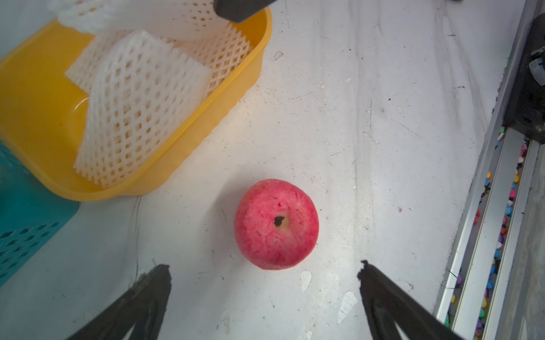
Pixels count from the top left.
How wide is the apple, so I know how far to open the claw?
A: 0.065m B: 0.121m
A: 0.065m
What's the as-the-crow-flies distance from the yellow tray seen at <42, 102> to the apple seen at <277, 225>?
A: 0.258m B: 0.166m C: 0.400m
A: 0.258m
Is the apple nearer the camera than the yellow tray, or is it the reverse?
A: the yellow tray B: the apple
B: the apple
